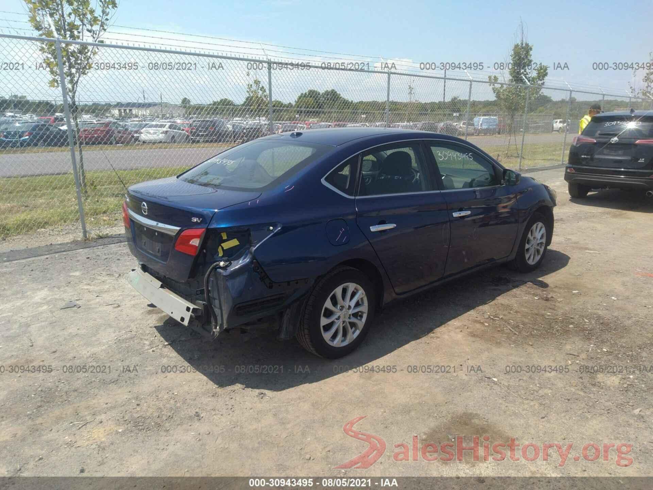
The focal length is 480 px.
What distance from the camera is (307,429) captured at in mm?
2918

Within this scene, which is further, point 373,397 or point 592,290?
point 592,290

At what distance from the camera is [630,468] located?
2613mm

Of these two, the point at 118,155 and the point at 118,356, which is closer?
the point at 118,356

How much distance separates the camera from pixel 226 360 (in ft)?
12.2

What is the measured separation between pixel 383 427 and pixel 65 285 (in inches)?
151

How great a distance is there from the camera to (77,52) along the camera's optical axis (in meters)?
8.18

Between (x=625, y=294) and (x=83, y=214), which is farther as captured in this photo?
(x=83, y=214)

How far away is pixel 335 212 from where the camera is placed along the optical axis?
11.5 ft

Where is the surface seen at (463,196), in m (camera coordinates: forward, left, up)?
(4.51, -1.28, 0.45)

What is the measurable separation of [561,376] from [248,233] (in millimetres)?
2484

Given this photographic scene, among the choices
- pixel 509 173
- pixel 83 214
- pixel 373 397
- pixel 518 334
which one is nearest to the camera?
pixel 373 397

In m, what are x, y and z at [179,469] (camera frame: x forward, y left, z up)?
(2.60, 0.79, -1.21)

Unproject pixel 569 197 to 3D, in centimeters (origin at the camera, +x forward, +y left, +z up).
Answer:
(1064, -536, 104)

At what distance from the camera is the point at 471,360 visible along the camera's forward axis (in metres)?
3.72

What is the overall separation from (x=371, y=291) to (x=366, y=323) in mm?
262

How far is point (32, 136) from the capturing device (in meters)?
6.43

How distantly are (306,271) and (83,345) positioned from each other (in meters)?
2.01

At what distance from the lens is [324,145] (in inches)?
152

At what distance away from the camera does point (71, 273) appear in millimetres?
5414

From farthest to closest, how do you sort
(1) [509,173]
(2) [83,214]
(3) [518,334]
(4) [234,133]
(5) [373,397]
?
(4) [234,133], (2) [83,214], (1) [509,173], (3) [518,334], (5) [373,397]

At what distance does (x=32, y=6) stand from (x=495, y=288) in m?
8.83

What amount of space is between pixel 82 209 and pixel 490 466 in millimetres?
5883
